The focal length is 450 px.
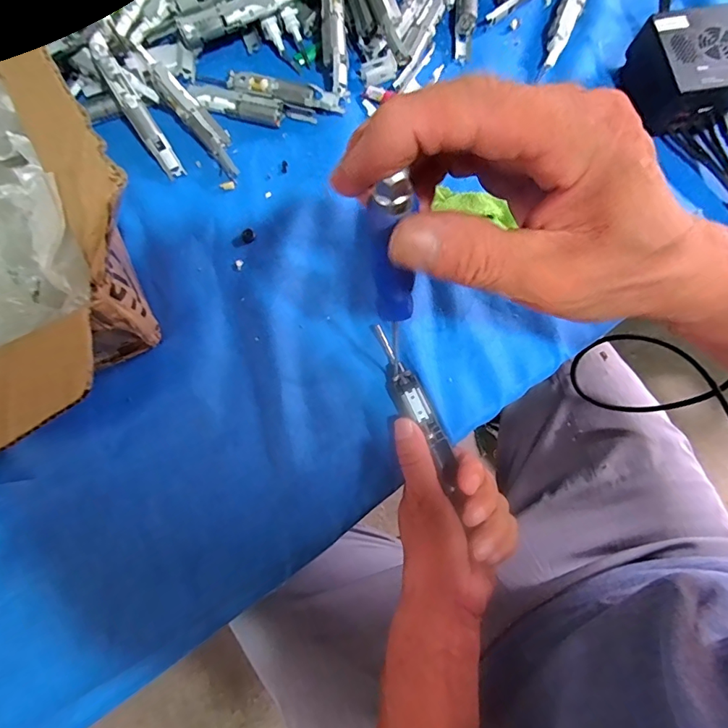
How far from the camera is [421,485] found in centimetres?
29.9

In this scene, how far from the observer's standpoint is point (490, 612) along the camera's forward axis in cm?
37.3

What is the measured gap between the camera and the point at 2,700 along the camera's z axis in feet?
0.96

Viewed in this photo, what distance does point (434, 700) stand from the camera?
0.887ft

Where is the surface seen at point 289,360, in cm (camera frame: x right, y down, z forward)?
(-5.6, -0.3, 34.0)

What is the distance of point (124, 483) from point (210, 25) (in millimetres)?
369

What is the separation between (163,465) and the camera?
0.32 metres

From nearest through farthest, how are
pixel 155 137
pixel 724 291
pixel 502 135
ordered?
pixel 502 135 < pixel 724 291 < pixel 155 137

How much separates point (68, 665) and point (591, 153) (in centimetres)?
40.2

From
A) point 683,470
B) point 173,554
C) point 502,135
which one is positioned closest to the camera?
point 502,135

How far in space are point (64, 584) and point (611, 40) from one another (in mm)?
621

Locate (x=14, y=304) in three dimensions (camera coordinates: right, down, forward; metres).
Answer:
(-0.252, -0.043, 0.323)

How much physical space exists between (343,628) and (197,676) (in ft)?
2.23

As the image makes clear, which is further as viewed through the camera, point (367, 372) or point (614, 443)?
point (614, 443)

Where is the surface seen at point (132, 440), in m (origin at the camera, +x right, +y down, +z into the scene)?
(-0.167, 0.055, 0.324)

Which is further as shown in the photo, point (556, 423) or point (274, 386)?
point (556, 423)

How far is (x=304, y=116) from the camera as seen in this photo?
0.38m

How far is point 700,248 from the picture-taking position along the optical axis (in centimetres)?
16.1

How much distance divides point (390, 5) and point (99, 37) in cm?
23.4

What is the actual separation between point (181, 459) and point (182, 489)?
0.069 feet

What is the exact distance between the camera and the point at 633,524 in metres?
0.40

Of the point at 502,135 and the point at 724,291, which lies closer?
the point at 502,135

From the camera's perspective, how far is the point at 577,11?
1.300ft
